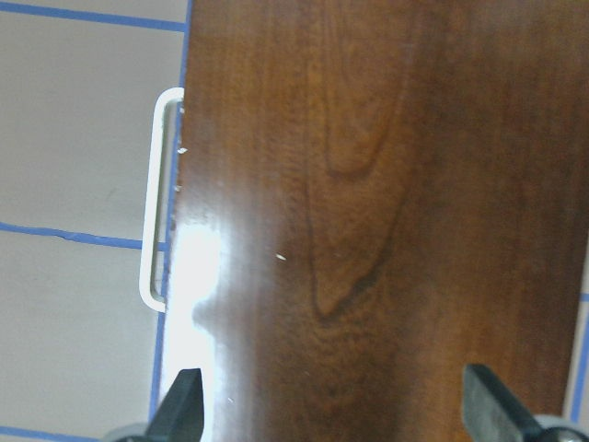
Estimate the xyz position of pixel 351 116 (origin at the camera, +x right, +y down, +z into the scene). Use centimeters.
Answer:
(3.3, -6.5, 26.0)

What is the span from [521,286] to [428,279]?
58 mm

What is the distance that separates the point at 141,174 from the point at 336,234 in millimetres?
296

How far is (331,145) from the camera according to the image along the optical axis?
10.28 inches

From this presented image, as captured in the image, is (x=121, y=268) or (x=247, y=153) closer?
(x=247, y=153)

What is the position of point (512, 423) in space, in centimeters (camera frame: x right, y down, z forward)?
(5.6, 5.2, 11.1)

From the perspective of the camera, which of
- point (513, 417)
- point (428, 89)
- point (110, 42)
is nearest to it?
point (513, 417)

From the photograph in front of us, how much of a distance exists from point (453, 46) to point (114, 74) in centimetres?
36.8

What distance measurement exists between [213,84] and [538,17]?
20.1cm

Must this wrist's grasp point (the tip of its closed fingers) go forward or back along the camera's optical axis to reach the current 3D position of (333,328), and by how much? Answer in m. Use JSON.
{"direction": "forward", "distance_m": 0.109}

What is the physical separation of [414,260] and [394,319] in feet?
0.129

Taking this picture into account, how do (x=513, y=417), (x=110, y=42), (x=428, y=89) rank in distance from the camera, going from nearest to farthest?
(x=513, y=417)
(x=428, y=89)
(x=110, y=42)

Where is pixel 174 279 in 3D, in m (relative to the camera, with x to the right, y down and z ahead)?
(-0.077, 0.036, 0.267)

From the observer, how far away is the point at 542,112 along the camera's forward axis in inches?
10.18

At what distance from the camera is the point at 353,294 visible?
0.267 m

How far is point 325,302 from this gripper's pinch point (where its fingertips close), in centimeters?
10.8

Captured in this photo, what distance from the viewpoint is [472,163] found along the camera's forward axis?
10.27 inches

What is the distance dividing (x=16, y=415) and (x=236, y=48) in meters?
0.503

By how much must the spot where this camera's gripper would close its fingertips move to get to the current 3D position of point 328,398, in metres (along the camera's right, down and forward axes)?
(0.007, 0.055, 0.112)

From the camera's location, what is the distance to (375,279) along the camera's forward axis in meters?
0.267

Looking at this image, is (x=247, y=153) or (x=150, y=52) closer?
(x=247, y=153)

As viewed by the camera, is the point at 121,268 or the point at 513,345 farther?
the point at 121,268

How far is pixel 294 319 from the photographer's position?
0.269 meters

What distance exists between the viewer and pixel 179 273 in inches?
10.52

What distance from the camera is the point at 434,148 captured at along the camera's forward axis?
261 millimetres

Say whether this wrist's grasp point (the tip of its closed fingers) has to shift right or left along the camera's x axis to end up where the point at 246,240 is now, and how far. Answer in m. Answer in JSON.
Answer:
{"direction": "left", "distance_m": 0.044}

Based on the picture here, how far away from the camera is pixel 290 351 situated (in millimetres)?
270
